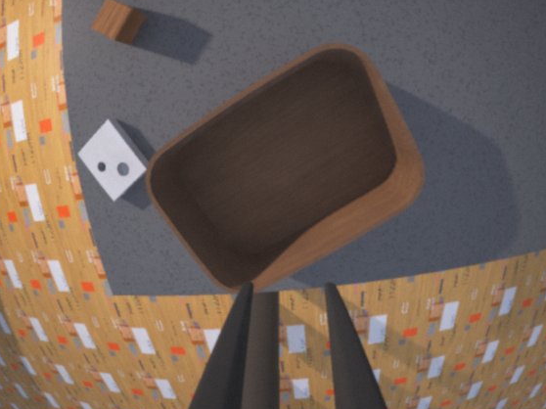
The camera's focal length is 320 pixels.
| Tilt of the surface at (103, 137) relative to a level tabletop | 0 deg |
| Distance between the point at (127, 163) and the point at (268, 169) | 0.142 m |
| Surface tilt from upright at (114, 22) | 90 deg |
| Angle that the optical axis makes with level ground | 72 deg |
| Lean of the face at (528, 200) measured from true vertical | 90 deg |
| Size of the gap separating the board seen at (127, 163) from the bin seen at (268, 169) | 0.024 m |
